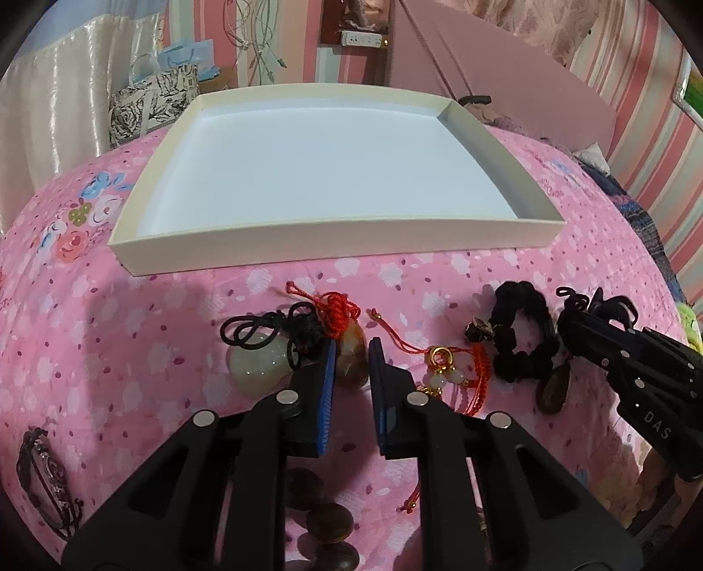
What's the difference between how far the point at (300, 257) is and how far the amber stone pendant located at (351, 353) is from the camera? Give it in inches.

1.5 in

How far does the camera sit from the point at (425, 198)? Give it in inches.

8.1 in

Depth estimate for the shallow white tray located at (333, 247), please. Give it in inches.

6.0 in

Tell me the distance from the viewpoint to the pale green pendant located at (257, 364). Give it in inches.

4.7 in

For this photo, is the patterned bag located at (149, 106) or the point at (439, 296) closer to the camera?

The point at (439, 296)

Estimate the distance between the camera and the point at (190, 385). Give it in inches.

4.3 in

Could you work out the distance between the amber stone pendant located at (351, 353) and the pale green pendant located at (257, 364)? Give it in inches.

1.8 in

